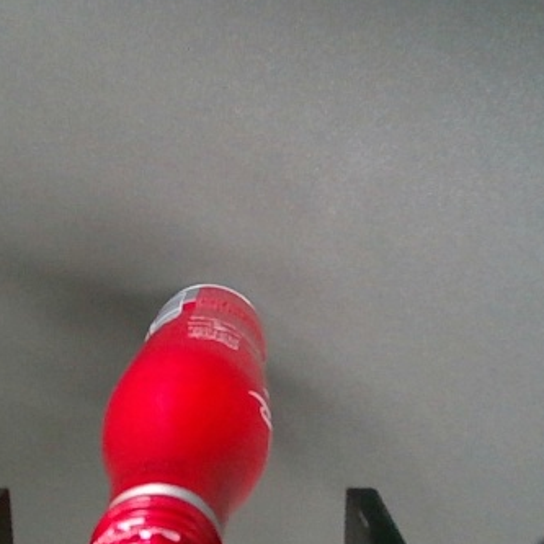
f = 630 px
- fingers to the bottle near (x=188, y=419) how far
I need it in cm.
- 2.2 cm.
